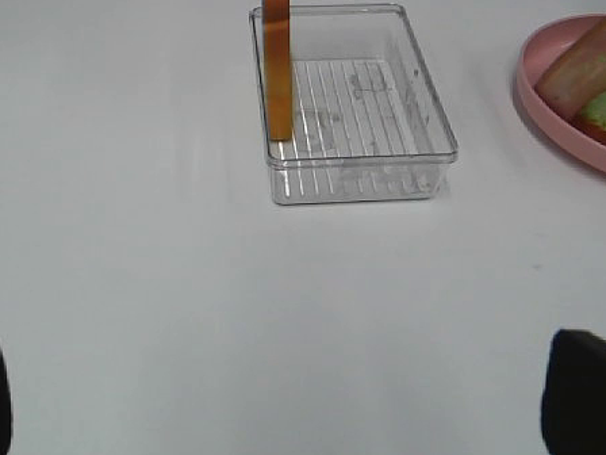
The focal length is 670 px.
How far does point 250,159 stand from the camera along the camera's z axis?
506mm

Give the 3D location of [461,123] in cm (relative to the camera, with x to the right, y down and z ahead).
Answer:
(13.0, -8.5, 55.1)

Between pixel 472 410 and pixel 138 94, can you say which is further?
pixel 138 94

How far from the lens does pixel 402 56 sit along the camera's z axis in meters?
0.556

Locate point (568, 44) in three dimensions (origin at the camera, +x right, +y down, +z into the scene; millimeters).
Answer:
(241, -167, 617)

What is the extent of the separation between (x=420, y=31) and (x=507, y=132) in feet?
0.483

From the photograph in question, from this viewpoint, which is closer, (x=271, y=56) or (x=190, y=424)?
(x=190, y=424)

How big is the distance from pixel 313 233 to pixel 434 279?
87mm

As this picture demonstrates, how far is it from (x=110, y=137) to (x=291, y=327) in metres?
0.216

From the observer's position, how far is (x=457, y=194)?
1.634ft

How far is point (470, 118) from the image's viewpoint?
55.5cm

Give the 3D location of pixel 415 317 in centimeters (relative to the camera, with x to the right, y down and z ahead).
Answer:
(7.1, 5.6, 42.5)

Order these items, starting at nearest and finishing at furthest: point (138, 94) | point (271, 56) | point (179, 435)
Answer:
point (179, 435) < point (271, 56) < point (138, 94)

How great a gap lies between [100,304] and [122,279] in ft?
0.071

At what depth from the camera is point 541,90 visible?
55.2cm

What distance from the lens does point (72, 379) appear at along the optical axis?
37.9cm

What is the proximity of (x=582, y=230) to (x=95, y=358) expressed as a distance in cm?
34.0

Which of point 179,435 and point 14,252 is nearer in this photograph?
point 179,435

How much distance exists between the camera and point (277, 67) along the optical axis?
0.470 meters

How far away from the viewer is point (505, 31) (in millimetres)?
641

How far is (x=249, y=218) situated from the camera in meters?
0.467

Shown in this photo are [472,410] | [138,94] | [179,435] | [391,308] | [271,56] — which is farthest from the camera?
[138,94]

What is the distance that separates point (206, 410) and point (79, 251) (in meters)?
0.143
